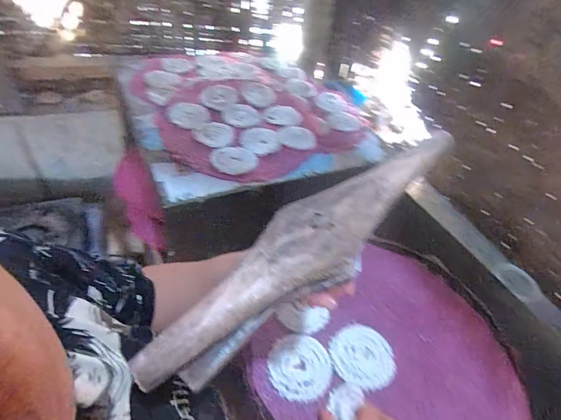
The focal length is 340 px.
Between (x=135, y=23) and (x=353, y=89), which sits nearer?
(x=135, y=23)

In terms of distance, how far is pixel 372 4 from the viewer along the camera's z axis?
1.023 metres

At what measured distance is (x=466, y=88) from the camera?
2.792ft

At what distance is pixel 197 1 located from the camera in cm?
110.8

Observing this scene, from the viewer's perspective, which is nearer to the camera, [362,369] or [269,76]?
[362,369]

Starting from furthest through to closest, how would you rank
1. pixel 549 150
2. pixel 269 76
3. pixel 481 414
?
pixel 269 76 > pixel 549 150 > pixel 481 414

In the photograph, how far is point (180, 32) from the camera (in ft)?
3.772

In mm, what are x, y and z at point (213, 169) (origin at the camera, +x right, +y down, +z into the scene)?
(-125, -75, 643)

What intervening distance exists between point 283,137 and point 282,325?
0.416 m

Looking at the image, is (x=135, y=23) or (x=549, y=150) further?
(x=135, y=23)

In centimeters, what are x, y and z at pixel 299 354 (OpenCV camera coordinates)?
(2.4, 18.8, 44.6)

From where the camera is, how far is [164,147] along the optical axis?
0.671 meters

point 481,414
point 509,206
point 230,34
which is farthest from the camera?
point 230,34

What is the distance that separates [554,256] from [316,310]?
555mm

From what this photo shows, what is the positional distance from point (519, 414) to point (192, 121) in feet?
2.390

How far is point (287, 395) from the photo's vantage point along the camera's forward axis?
40.9cm

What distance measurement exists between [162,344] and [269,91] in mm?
761

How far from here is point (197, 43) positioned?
3.879ft

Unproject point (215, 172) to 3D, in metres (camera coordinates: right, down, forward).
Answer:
(-0.121, -0.070, 0.638)

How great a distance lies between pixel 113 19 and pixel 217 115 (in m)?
0.552

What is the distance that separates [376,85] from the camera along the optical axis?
1305 mm

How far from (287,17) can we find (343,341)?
1172 mm

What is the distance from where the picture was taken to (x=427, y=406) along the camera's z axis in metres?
0.431
